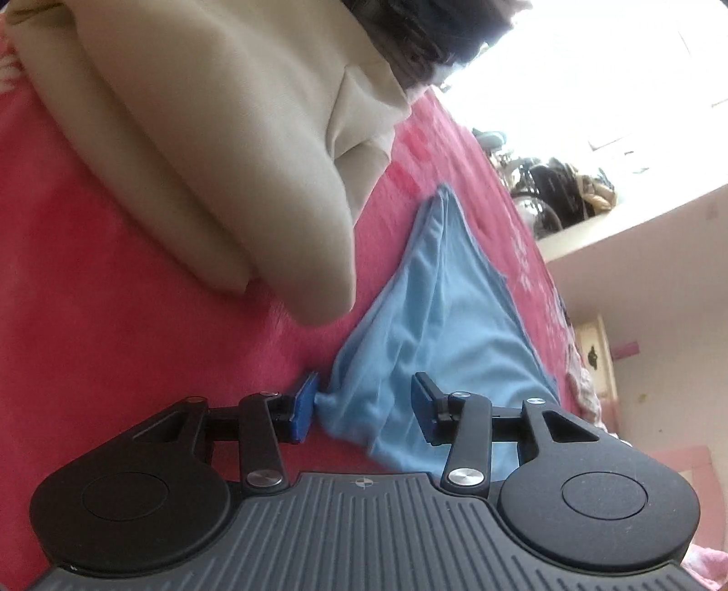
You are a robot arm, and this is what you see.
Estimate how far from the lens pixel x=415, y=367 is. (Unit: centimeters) about 19.9cm
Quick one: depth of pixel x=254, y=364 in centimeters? about 13.1cm
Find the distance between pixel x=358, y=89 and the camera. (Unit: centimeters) about 20.0cm
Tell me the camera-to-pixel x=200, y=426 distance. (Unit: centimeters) about 7.8cm
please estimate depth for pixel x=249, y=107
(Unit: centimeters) about 9.7cm
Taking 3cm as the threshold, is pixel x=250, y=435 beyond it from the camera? yes
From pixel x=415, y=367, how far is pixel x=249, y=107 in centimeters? about 16.1cm
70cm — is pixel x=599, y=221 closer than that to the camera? no
